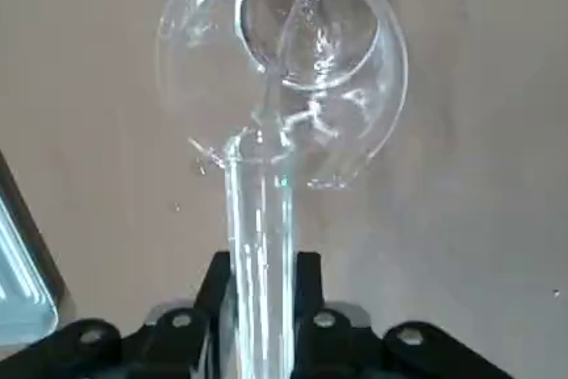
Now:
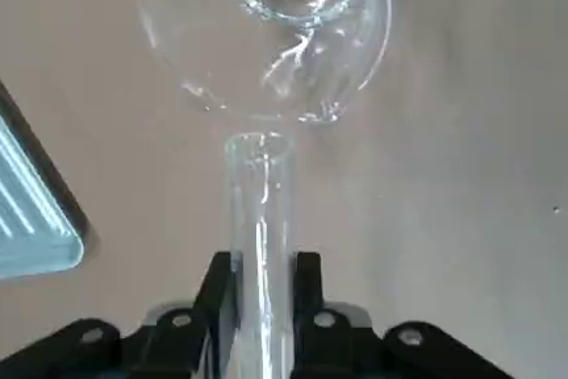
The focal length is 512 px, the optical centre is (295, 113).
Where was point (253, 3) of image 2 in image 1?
[260, 69]
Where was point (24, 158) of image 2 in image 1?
[8, 221]
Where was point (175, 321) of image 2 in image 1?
on the gripper
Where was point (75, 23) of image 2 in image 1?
[77, 84]
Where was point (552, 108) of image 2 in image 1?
[552, 190]
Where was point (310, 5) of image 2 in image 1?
[317, 75]
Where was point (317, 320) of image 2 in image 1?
on the gripper
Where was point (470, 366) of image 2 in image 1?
on the gripper
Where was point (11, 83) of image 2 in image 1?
[3, 141]
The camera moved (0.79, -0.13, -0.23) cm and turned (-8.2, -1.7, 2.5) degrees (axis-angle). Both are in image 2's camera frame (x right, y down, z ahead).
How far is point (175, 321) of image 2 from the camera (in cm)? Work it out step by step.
Match in image 1: it moves with the camera, so can't triangulate
Depth by eye ≈ 10.7 cm
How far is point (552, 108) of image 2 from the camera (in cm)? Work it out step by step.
Match in image 1: (552, 190)
Lens distortion: small
Without the rotation = (552, 190) rotated by (8.2, 1.7, -2.5) degrees = (570, 105)
Disparity in x = 570 − 552 = 18 px
Pixels from centre = 570 − 295 = 275 px
Depth = (focal length × move right − pixels from centre × move ahead) / disparity = (512 × 0.79 − 275 × (-0.23)) / 18 = (404.48 − (-63.25)) / 18 = 467.73 / 18 = 26.0 cm
